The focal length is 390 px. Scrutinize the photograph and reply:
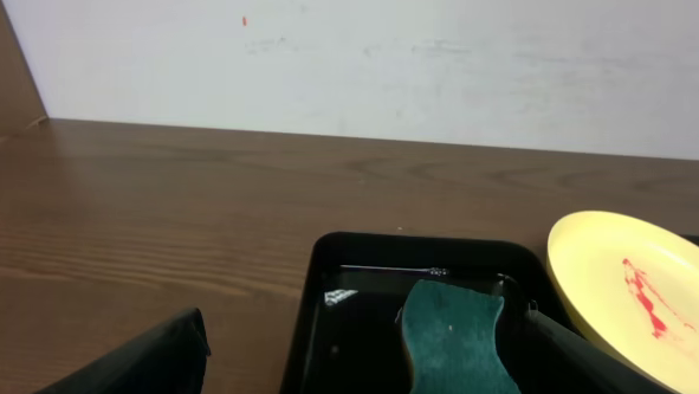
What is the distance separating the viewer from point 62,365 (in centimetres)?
26.7

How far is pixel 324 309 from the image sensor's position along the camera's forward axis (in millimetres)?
309

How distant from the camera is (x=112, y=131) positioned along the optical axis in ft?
1.992

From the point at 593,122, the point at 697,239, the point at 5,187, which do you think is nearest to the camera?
the point at 697,239

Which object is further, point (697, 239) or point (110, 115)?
point (110, 115)

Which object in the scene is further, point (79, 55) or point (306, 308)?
point (79, 55)

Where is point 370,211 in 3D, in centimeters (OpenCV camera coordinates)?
(2.5, 1.6, 43.8)

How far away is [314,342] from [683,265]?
32.9cm

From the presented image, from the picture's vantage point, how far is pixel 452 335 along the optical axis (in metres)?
0.256

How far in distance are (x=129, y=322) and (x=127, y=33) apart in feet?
1.457

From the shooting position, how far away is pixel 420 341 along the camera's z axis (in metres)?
0.254

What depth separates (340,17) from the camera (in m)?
0.510

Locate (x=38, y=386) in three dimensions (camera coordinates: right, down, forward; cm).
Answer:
(-20.2, 12.3, 25.4)

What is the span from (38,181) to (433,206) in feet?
1.566

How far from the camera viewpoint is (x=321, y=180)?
1.623ft

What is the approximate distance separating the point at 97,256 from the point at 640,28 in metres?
0.685

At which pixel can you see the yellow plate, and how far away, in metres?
(639,291), 0.306 metres

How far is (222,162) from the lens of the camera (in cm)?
52.9
